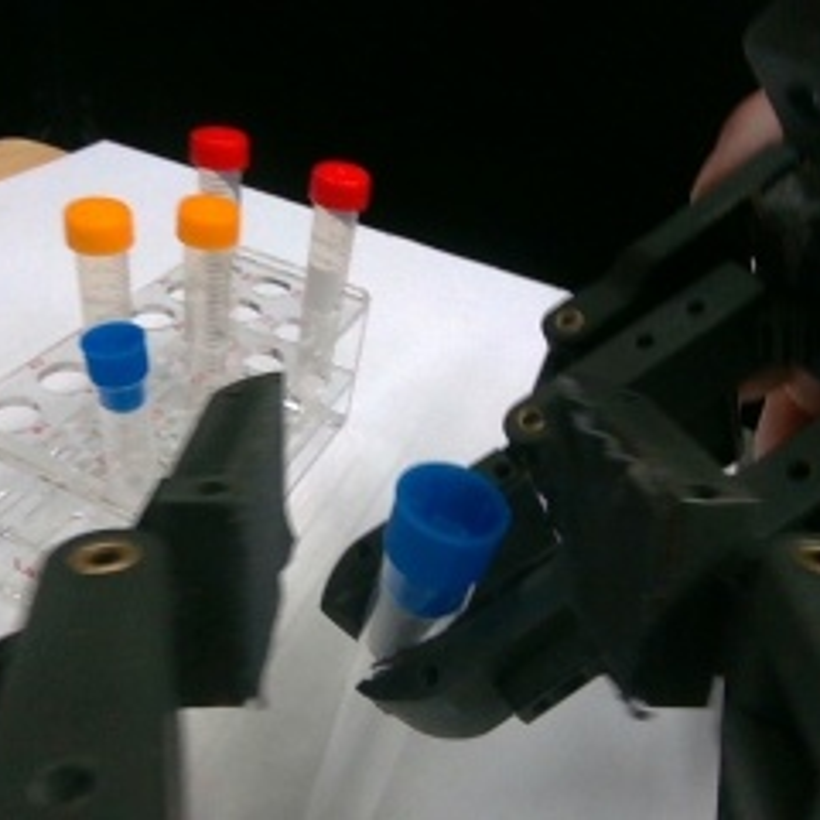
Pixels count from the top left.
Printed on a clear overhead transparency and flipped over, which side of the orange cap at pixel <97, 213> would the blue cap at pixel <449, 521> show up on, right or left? left
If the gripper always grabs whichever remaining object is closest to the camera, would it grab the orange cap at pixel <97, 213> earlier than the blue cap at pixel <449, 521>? no
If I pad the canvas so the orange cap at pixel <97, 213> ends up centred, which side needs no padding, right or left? right
